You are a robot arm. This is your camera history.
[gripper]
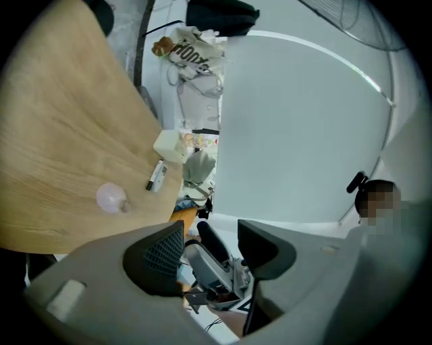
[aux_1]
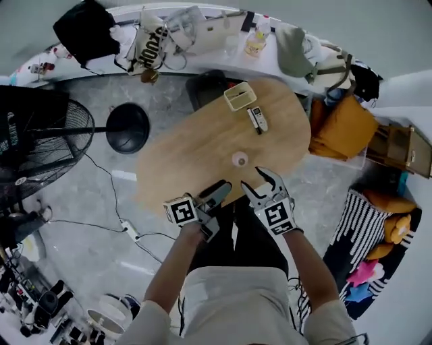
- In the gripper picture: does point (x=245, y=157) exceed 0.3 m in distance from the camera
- yes
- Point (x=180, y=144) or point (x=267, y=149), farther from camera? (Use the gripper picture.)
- point (x=267, y=149)
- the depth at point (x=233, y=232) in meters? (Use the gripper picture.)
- about 0.960 m
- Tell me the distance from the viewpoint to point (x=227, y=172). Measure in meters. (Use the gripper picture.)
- about 0.884 m
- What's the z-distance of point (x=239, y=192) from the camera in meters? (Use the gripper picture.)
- about 0.933 m
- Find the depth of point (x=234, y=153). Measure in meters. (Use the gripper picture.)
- about 0.799 m
